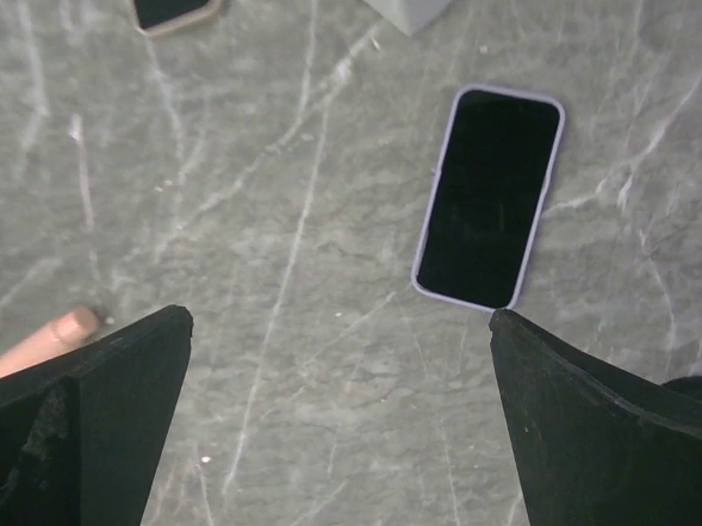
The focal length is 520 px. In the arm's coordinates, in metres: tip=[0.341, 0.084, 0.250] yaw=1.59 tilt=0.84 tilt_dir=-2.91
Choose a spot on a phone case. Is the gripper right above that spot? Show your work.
Phone case: at (472, 86)
Spot straight below the gripper: (424, 261)
Gap right in the image ≈ 0.033 m
Gap up in the image ≈ 0.120 m
Image right, in the arm's axes = (cos(yaw), sin(yaw)) = (cos(1.59), sin(1.59)) = (-0.019, 1.000)
Image up, in the arm's axes = (-sin(yaw), cos(yaw)) = (-1.000, -0.019)
Move = gap right * image right + gap up * image up = 0.033 * (-0.019, 1.000) + 0.120 * (-1.000, -0.019) = (-0.121, 0.031) m
New position = tip + move = (0.341, 0.084) + (-0.121, 0.031) = (0.220, 0.115) m
Distance to move = sqrt((-0.121)^2 + 0.031^2) = 0.125 m
Lined up (within 0.02 m)? 0.125 >= 0.02, so no
